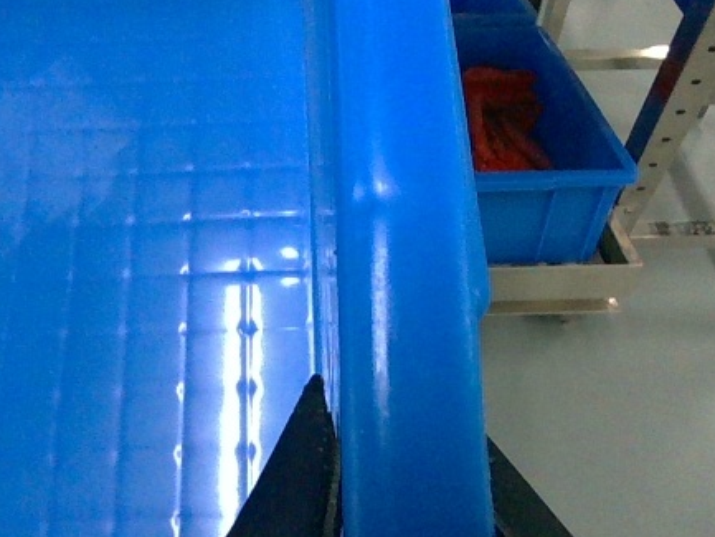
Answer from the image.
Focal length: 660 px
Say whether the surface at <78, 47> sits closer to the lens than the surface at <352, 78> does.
no
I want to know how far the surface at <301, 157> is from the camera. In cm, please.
~26.0 cm
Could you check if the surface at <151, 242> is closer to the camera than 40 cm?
yes
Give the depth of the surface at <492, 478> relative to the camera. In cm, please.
~7.8 cm
